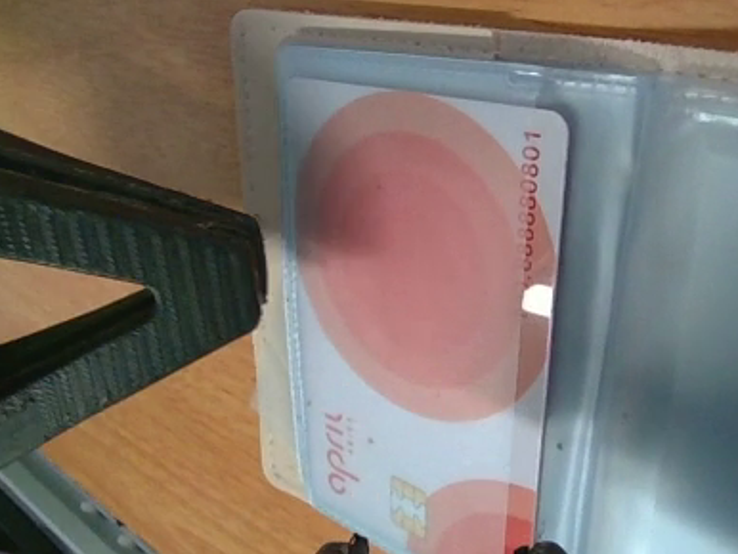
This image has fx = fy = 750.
**Which sits closer to the camera, the surface at (x=274, y=365) or the surface at (x=599, y=539), in this frame?**
surface at (x=599, y=539)

**Find the depth of the surface at (x=6, y=438). (in cm) A rough figure will do. Number only.**
11

**how far is it the surface at (x=6, y=438) to the surface at (x=457, y=142)
(in cm) A rough figure will do. Number only.**
8

**hey which is further back, the surface at (x=457, y=142) or the surface at (x=276, y=413)**
surface at (x=276, y=413)

